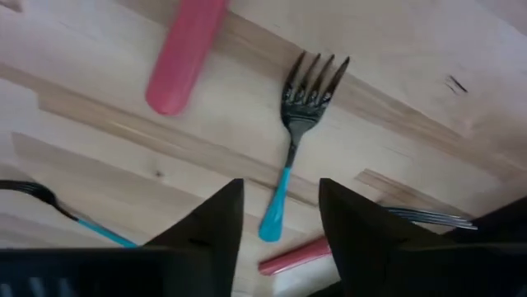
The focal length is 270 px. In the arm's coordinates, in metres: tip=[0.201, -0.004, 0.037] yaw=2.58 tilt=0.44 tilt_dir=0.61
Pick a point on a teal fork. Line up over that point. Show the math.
Teal fork: pixel (294, 128)
Where the gripper would land: (297, 124)
Error right in the image ~ -0.001 m
Error up in the image ~ -0.003 m
Image right, in the arm's axes = (cos(yaw), sin(yaw)) = (cos(2.58), sin(2.58)) = (-0.846, 0.533)
Image up, in the arm's axes = (-sin(yaw), cos(yaw)) = (-0.533, -0.846)
Move = error right * image right + error up * image up = -0.001 * (-0.846, 0.533) + (-0.003) * (-0.533, -0.846) = (0.002, 0.002) m
Goal = tip + move = (0.201, -0.004) + (0.002, 0.002) = (0.203, -0.002) m
Distance to move = sqrt(0.002**2 + 0.002**2) = 0.003 m
Already lined up (within 0.02 m)? 0.003 < 0.02, so yes
